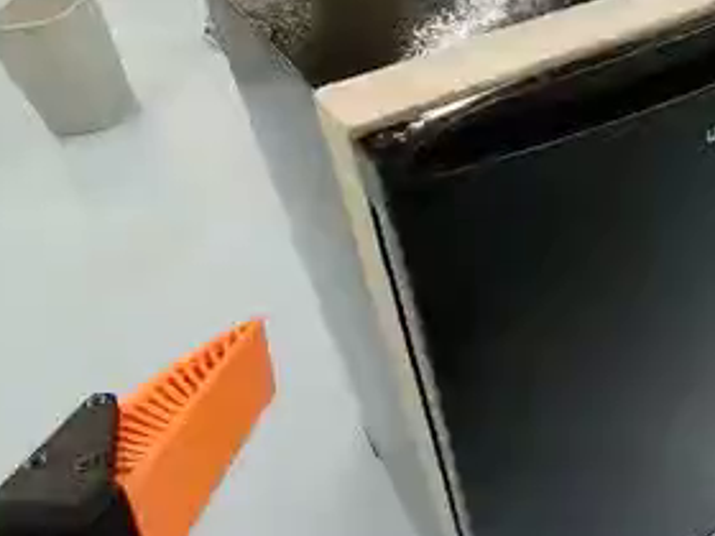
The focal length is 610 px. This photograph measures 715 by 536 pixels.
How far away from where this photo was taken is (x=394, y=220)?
11.14 inches

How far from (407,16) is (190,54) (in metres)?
2.378

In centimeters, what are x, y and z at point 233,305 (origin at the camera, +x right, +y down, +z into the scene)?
(-24.7, 7.2, 142.4)

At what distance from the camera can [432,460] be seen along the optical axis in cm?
47.4

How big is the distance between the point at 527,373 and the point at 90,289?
4.460 feet

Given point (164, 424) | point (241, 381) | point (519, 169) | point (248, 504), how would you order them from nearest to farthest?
point (164, 424)
point (241, 381)
point (519, 169)
point (248, 504)

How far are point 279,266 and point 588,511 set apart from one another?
1022 mm

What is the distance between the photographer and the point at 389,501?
1.003 m

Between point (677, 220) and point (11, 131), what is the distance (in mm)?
2370

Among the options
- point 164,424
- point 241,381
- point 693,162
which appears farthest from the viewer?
point 693,162

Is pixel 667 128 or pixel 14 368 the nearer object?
pixel 667 128

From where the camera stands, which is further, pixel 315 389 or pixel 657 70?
pixel 315 389

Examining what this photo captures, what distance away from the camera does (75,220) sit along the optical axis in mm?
1800

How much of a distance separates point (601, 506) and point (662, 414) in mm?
113

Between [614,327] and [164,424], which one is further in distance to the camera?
[614,327]

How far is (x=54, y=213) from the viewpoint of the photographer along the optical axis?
184.9cm

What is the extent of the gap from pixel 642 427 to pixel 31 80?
2045mm

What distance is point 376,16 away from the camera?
38.1cm

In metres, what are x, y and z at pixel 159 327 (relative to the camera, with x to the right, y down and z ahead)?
(-0.387, 0.115, 1.424)

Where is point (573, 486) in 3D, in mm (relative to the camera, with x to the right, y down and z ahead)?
(182, 186, 511)

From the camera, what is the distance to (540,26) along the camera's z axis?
12.95 inches

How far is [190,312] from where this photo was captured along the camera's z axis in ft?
4.717

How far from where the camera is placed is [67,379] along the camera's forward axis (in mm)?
1376
